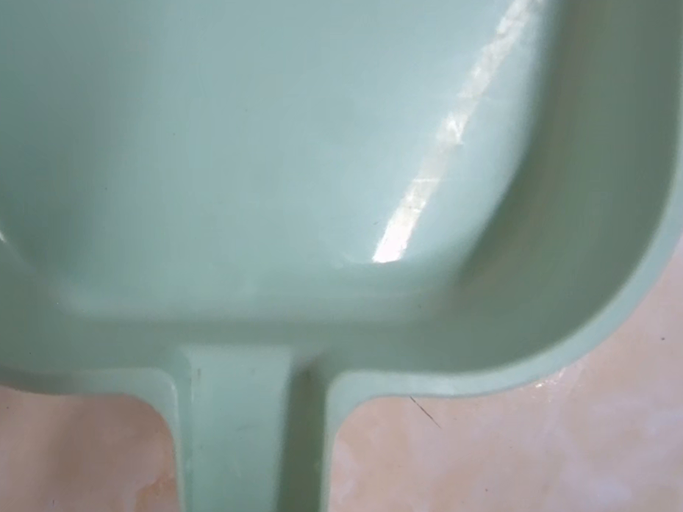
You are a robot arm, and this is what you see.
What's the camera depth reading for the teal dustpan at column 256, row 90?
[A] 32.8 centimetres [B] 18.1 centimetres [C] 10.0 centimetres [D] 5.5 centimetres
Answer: C
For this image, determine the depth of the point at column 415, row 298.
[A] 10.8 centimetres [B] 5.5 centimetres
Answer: A
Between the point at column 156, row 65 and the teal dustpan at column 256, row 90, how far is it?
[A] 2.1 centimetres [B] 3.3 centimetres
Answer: A
